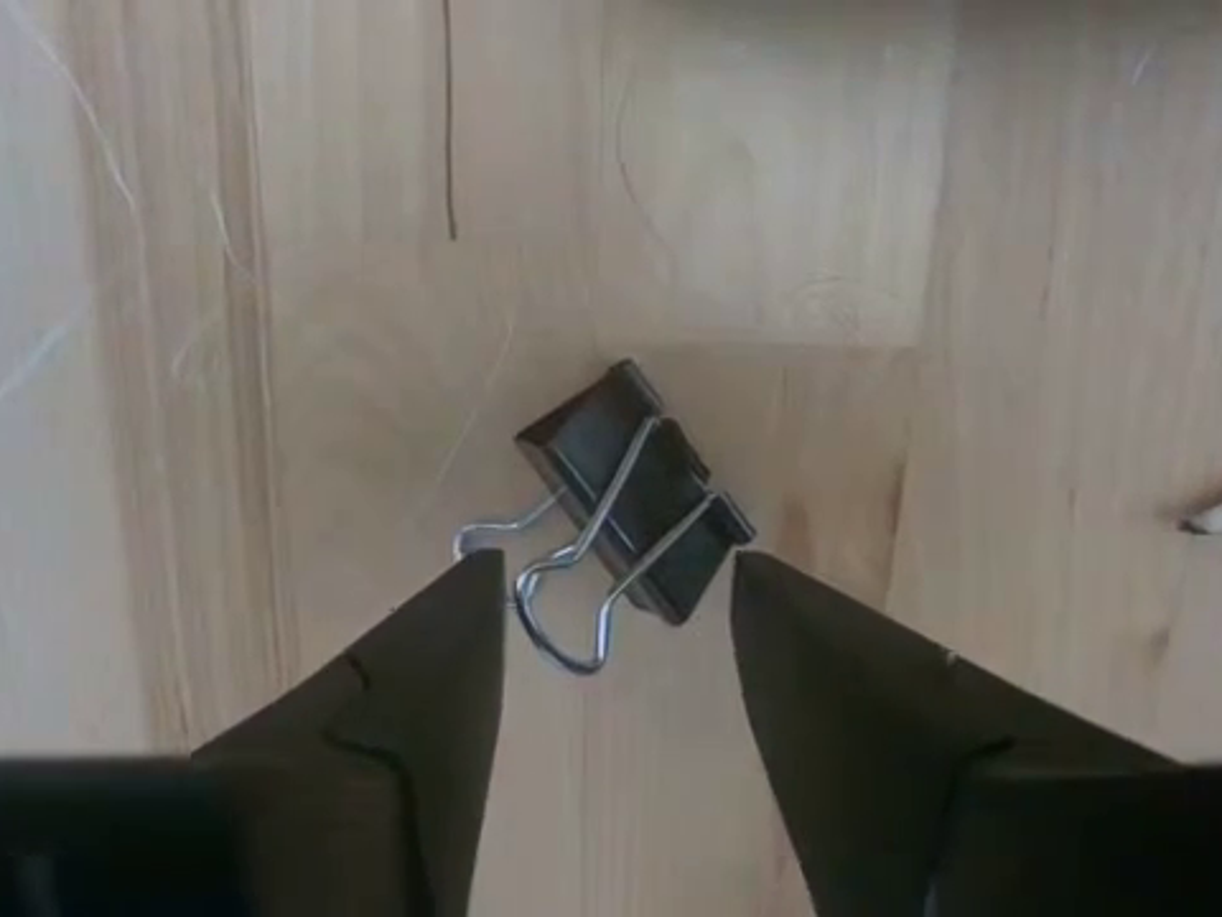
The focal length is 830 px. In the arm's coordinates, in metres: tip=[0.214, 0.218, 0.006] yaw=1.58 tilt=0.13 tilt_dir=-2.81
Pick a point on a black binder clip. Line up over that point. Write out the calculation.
Black binder clip: at (617, 462)
Going straight down, the gripper lands at: (635, 585)
Offset right in the image ≈ -0.003 m
Offset up in the image ≈ 0.018 m
Image right, in the arm's axes = (cos(yaw), sin(yaw)) = (cos(1.58), sin(1.58)) = (-0.009, 1.000)
Image up, in the arm's axes = (-sin(yaw), cos(yaw)) = (-1.000, -0.009)
Move = offset right · image right + offset up · image up = -0.003 · (-0.009, 1.000) + 0.018 · (-1.000, -0.009) = (-0.018, -0.003) m
Target = tip + move = (0.214, 0.218) + (-0.018, -0.003) = (0.196, 0.215) m
Length of the move = √((-0.018)² + (-0.003)²) = 0.018 m
Lined up before the move (within 0.02 m)? 0.018 < 0.02, so yes
